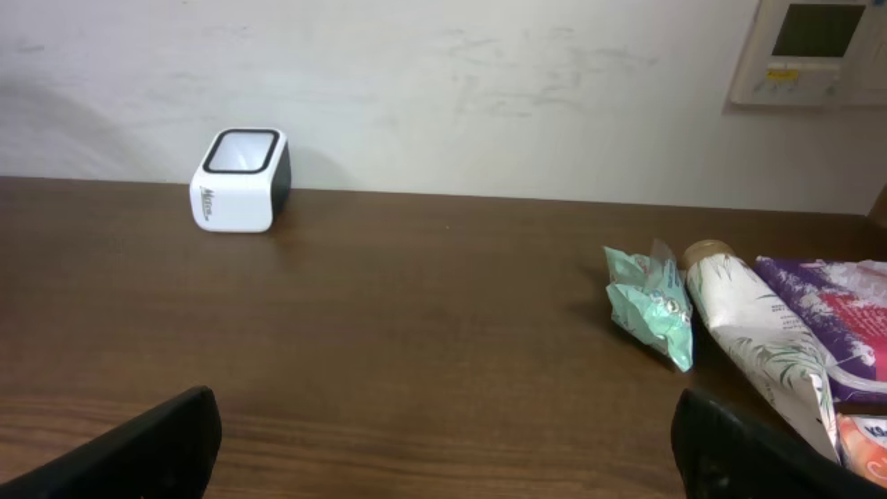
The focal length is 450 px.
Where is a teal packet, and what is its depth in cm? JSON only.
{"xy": [649, 302], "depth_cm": 34.8}
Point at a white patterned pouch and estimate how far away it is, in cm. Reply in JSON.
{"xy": [756, 340], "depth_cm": 32.5}
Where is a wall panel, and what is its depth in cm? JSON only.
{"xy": [815, 49], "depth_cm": 51.9}
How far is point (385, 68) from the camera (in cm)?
55.5
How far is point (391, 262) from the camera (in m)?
0.47
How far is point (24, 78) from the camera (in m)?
0.58
